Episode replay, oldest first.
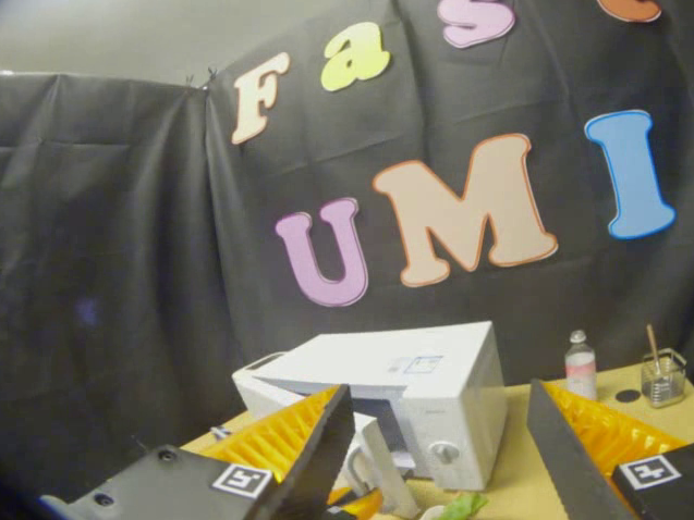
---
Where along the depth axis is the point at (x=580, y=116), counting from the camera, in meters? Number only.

0.537

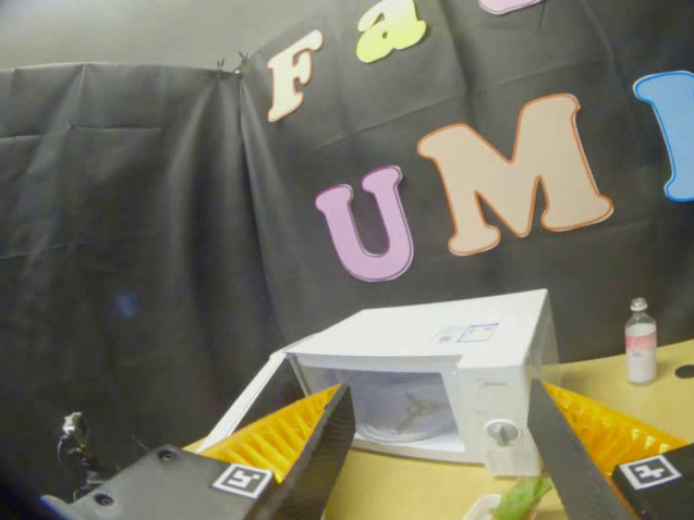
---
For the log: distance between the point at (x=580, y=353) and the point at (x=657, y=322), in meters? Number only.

0.184

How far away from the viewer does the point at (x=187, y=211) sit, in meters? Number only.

0.988

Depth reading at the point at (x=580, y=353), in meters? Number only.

0.592

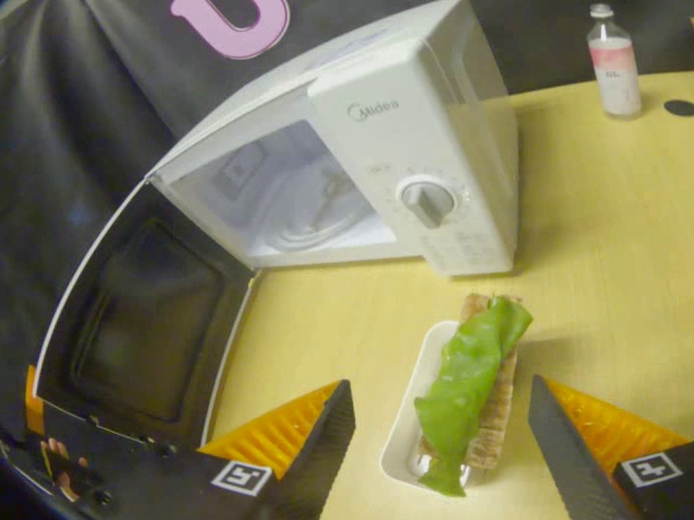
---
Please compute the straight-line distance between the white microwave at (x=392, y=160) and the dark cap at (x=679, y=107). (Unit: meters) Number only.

0.440

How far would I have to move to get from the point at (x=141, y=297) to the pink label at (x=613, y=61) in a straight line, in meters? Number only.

0.646

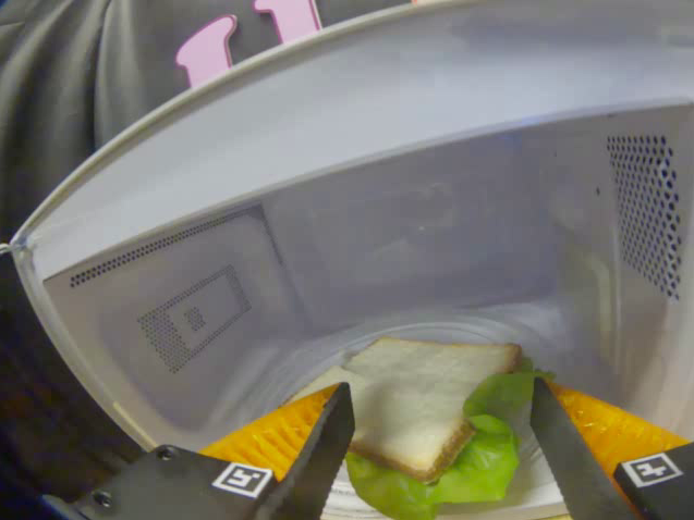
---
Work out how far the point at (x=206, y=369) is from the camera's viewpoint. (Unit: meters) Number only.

0.232

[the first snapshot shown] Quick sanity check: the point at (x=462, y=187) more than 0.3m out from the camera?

yes

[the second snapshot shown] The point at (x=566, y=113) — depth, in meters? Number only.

0.517

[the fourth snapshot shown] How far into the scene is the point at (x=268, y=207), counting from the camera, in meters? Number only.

0.402

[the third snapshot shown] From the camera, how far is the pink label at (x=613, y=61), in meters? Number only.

0.258

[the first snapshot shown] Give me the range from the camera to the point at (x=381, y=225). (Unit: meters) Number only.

0.805

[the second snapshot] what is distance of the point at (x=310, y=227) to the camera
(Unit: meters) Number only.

0.979

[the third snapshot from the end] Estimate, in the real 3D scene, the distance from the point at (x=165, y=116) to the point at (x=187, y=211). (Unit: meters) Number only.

0.376

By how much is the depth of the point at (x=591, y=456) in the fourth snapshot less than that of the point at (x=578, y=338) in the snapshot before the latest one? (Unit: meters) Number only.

0.159

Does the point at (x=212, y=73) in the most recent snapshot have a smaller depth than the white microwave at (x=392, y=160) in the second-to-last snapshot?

no

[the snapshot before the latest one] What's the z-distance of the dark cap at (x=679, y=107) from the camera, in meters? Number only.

0.266

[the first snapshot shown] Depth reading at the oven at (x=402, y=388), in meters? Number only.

0.432

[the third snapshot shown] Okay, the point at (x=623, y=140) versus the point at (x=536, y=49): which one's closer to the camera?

point at (x=623, y=140)

